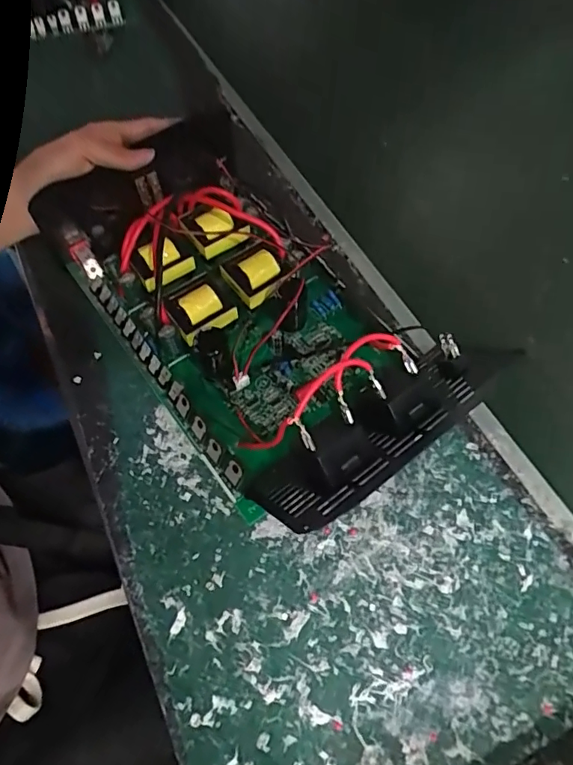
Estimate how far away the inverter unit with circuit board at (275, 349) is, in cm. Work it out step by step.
Opposite edges: (148, 139), (412, 461)
True size ≈ 31.2 cm
Size in pixels = √((412 − 148)² + (461 − 139)²) = 416 px
Focal length ≈ 520 px
Depth = focal length × true size / size in pixels = 520 × 31.2 / 416 = 39.0 cm
